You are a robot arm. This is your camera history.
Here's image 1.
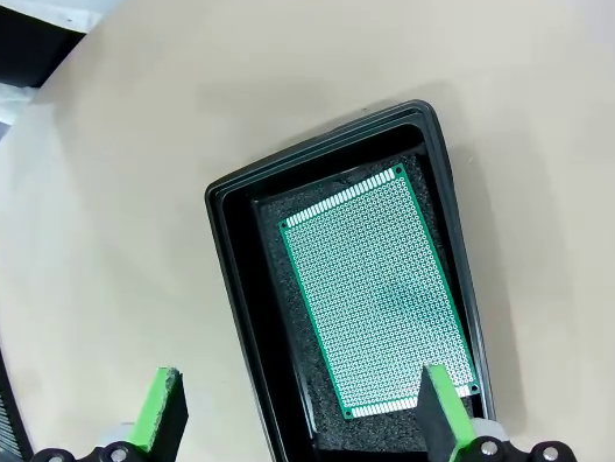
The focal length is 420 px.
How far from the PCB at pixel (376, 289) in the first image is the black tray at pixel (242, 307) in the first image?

3.1 inches

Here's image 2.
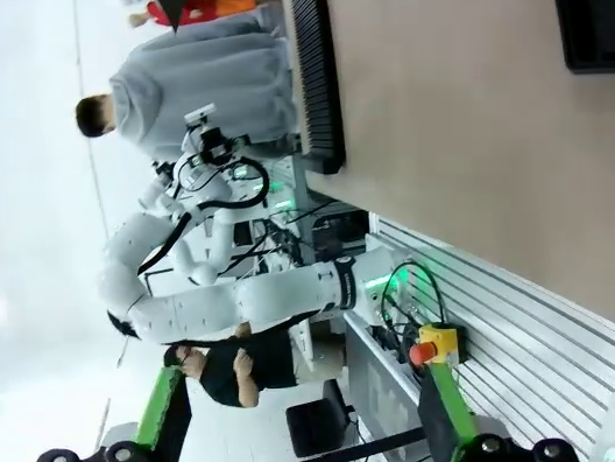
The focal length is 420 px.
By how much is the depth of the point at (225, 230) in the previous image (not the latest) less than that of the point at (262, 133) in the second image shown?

53.6 inches

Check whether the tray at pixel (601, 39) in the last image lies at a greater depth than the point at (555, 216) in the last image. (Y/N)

N

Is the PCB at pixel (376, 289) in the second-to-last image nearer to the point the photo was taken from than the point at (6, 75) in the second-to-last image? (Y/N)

Y

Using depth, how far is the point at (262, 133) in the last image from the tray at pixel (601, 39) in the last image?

57.1 inches

